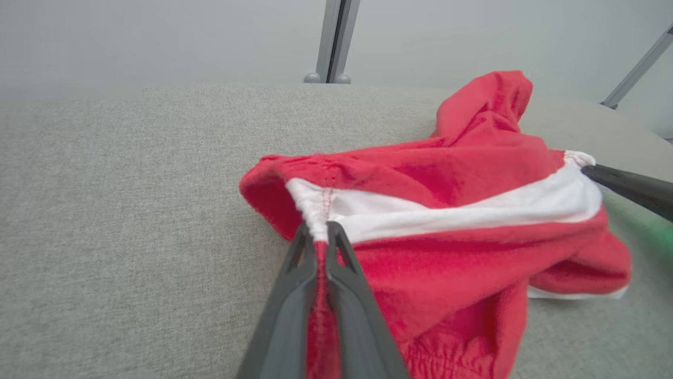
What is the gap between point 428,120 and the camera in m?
0.311

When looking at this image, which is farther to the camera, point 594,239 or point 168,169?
point 168,169

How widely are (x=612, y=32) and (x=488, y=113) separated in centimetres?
98.5

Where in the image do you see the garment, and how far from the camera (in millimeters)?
[453,231], 123 millimeters

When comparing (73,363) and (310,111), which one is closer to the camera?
(73,363)

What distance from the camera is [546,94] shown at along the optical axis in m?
0.926

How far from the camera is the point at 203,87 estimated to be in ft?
0.944

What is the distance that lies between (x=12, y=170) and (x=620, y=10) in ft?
4.085

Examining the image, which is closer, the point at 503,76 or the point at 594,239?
the point at 594,239

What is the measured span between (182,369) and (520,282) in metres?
0.157

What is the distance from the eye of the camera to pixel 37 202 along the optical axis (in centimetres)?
15.1

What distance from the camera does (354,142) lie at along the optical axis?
0.249 meters

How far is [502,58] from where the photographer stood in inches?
30.73

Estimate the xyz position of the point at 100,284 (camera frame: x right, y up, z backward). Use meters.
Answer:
(-0.113, -0.045, -0.127)

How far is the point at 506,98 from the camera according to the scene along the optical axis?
24.7 centimetres

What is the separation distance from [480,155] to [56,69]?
71.0 centimetres

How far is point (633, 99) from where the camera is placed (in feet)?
3.346

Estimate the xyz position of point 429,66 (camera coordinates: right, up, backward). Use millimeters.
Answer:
(232, 306, -736)
